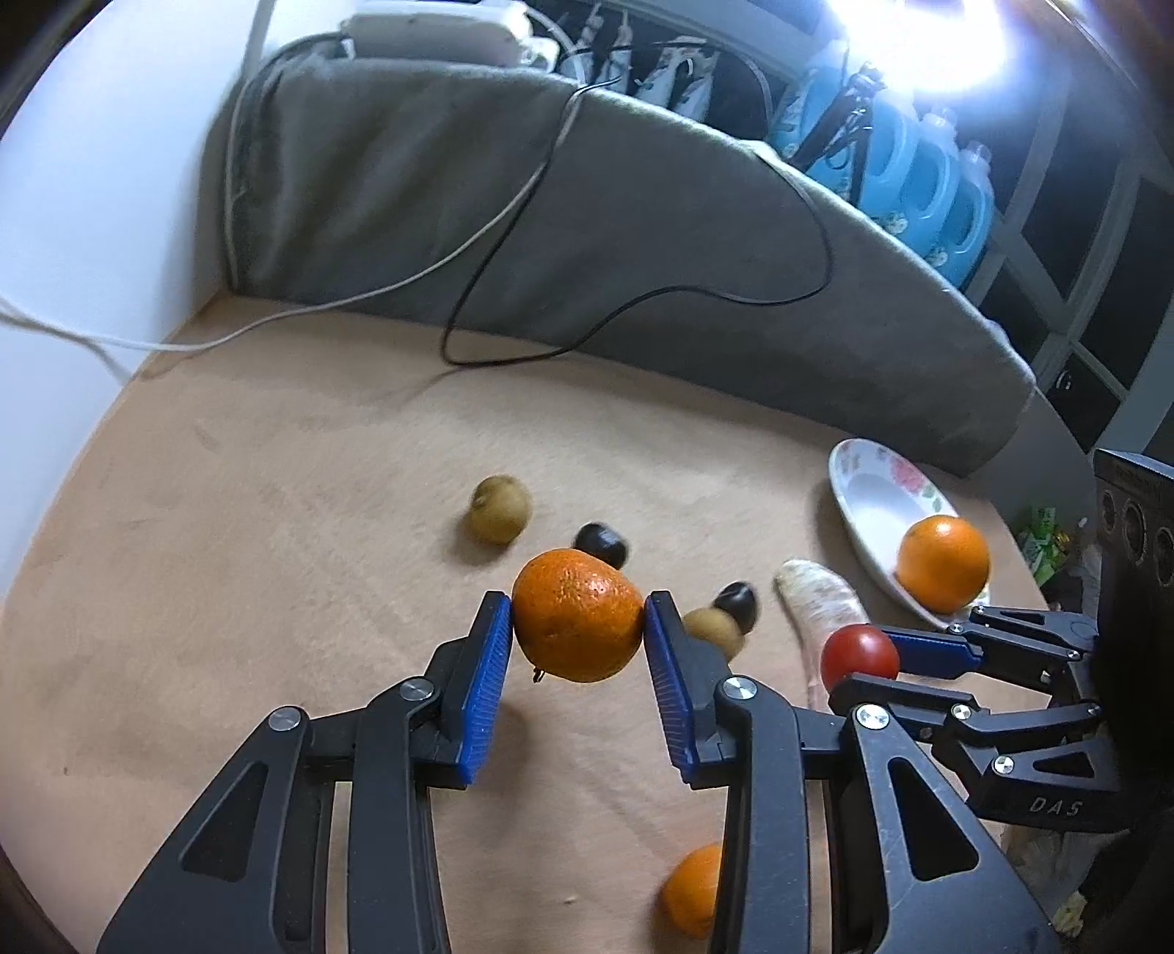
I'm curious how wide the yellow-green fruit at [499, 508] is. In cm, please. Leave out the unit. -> 2.5
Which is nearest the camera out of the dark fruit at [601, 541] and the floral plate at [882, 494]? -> dark fruit
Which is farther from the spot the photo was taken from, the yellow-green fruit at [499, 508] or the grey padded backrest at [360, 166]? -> grey padded backrest
